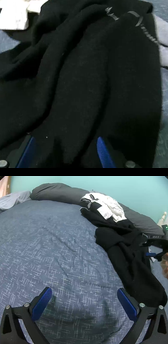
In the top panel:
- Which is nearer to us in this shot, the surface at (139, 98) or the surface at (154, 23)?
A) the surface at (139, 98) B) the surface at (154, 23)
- A
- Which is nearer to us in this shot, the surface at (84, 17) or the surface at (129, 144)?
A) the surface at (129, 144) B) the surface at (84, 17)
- A
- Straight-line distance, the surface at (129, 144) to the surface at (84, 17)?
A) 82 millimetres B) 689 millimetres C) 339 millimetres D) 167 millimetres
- D
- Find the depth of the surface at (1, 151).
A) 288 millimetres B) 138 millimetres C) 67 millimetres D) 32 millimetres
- B
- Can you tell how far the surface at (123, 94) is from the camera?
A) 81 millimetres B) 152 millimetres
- B
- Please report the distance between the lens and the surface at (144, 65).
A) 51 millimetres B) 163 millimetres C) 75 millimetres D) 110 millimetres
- B
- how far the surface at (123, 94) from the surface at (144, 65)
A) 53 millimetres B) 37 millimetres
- A
